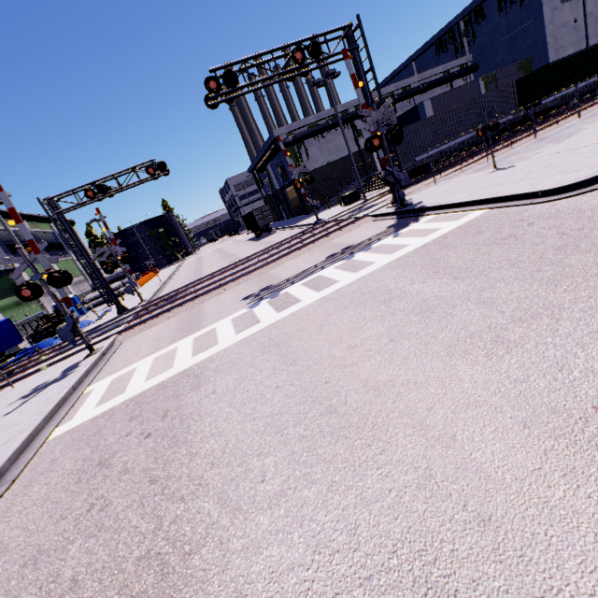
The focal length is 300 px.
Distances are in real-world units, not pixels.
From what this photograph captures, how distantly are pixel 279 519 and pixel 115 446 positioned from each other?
4.36 meters

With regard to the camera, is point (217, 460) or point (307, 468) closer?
point (307, 468)

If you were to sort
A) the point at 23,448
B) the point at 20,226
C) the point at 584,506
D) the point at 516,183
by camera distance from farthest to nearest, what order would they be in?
the point at 20,226 > the point at 516,183 > the point at 23,448 > the point at 584,506

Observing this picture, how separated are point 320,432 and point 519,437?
2205 millimetres

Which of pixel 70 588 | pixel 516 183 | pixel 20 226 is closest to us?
pixel 70 588

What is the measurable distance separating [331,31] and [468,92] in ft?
96.6

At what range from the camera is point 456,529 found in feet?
8.02

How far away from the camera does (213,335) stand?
31.7 feet

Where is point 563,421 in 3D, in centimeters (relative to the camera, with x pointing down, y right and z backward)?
(118, 254, -287)

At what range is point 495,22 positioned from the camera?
37.5m

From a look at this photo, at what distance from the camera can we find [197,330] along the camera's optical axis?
11.0 metres

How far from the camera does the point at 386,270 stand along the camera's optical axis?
344 inches

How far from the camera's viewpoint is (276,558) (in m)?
2.79

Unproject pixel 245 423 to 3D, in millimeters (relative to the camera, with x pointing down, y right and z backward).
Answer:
(2013, -867, -4824)

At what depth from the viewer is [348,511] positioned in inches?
115

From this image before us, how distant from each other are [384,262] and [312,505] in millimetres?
7646

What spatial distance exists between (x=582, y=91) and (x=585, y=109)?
8.05m

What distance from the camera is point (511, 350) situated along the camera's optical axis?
156 inches

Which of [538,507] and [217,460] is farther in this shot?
[217,460]

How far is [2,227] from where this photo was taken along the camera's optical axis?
114 ft

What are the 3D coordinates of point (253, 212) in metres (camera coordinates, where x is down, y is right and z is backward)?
(-10.78, -5.65, -37.28)

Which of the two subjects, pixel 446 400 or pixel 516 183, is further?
pixel 516 183

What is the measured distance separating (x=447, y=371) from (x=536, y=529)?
2002mm
